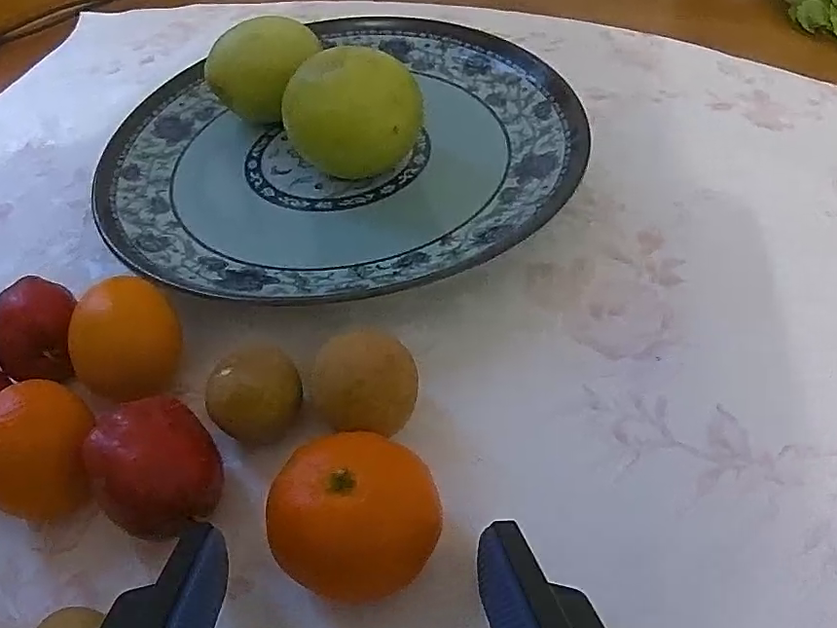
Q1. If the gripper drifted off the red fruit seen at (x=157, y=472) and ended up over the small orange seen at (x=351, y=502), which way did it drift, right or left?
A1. right

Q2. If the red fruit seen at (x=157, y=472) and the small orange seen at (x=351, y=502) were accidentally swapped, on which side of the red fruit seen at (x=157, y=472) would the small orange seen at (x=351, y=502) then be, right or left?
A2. left

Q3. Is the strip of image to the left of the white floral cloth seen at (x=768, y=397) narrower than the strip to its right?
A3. no

